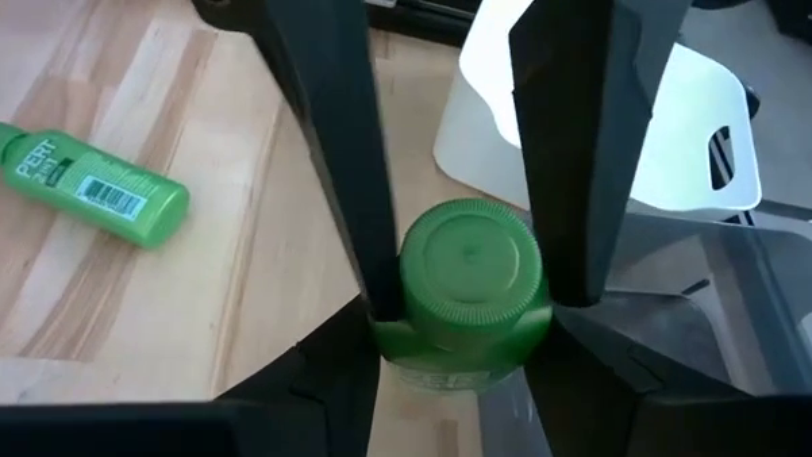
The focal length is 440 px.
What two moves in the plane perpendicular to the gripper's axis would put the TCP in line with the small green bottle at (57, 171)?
188 millimeters to the left, then 11 millimeters up.
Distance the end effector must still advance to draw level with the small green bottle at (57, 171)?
116 millimeters.
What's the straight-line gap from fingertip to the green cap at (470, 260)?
31 millimeters.
